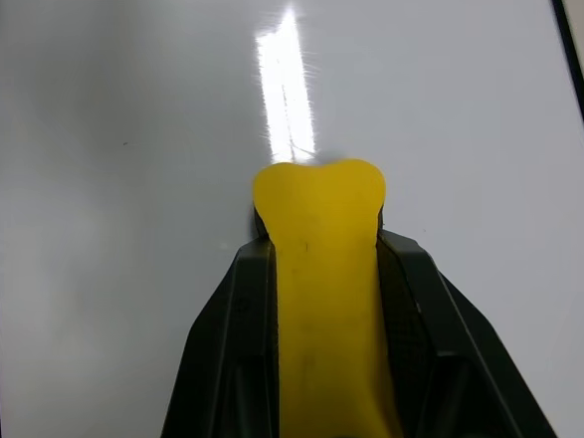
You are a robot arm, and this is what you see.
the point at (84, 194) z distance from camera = 0.106 meters
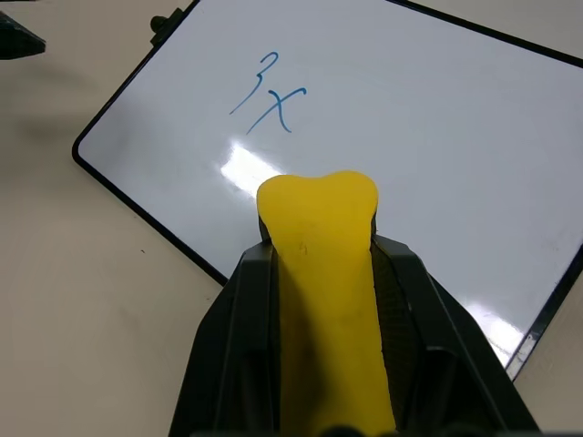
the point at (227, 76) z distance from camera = 0.232 meters
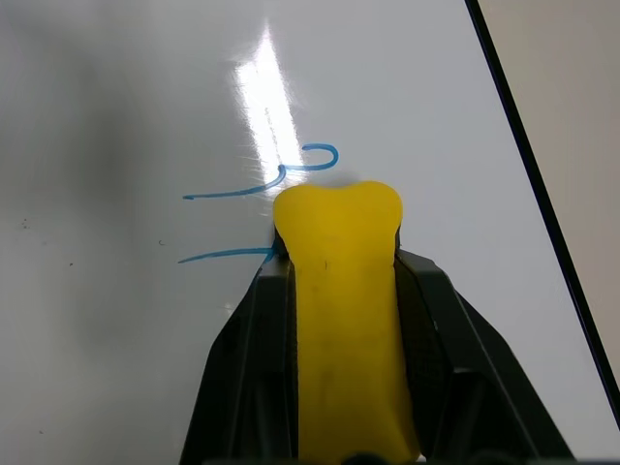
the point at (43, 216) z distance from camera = 0.116 meters
